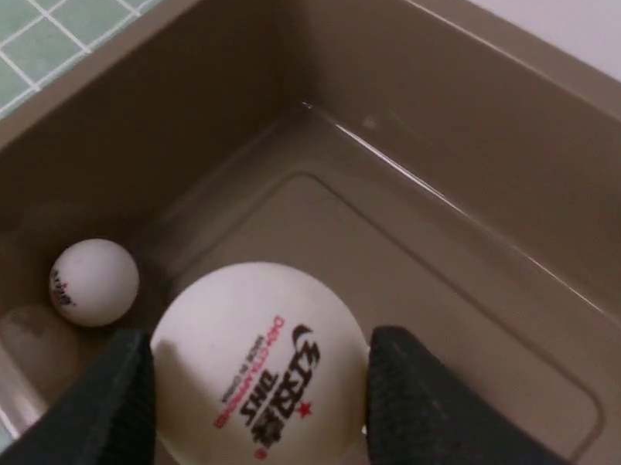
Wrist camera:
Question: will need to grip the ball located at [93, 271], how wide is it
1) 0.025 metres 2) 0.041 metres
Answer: 2

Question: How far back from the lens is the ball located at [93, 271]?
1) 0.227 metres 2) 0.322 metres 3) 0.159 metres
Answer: 2

